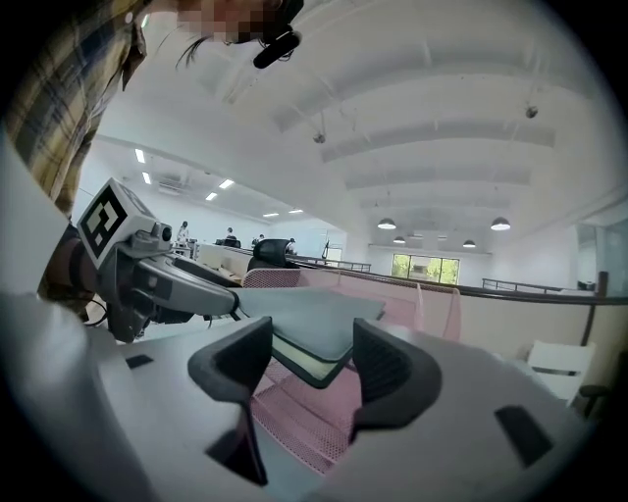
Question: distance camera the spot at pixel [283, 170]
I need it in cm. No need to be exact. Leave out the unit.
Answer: 292

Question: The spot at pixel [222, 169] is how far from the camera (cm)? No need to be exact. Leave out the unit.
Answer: 210

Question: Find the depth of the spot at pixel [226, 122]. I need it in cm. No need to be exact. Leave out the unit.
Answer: 180

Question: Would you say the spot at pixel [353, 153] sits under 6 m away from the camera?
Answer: Yes

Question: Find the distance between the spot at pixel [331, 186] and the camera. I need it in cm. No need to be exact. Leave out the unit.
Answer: 403

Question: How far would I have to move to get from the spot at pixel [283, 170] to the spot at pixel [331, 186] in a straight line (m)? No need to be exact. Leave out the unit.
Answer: 1.59

